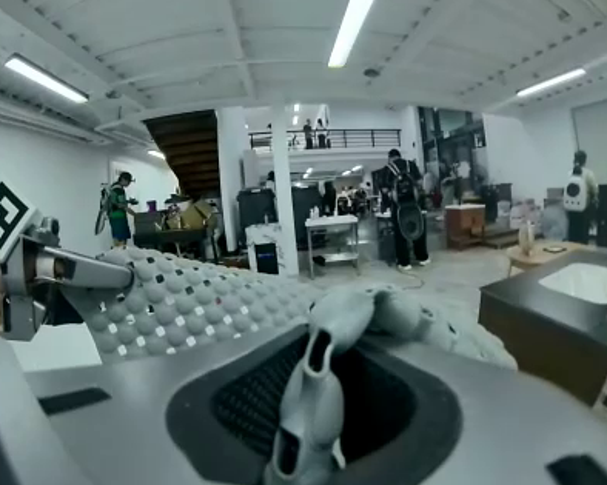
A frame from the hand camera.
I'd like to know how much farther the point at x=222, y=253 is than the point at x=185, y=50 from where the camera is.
1.69m
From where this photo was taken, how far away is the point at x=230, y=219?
3.52m
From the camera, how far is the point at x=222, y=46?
1.96m
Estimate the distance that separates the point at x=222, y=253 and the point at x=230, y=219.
0.55m
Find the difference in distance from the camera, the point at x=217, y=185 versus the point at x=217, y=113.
1.27m
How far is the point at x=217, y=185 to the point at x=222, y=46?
2.91m
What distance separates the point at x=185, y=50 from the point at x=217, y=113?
1.41m
